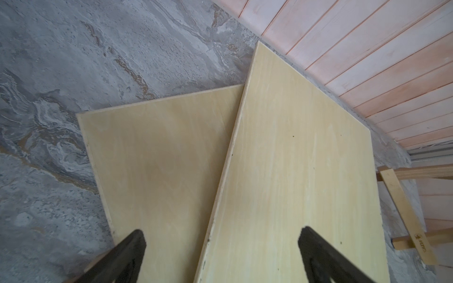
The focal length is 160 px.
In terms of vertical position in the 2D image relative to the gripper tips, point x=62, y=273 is further down.
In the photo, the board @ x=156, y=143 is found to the left of the gripper.
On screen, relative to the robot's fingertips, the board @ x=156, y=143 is higher.
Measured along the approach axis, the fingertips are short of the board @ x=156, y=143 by 8.2 cm.
